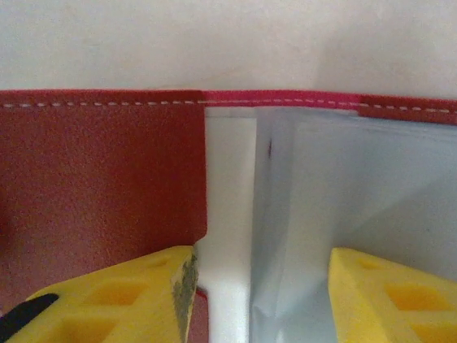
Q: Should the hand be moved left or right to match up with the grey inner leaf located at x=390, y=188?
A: right
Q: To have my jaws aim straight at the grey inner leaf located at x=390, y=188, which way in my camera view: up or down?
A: up
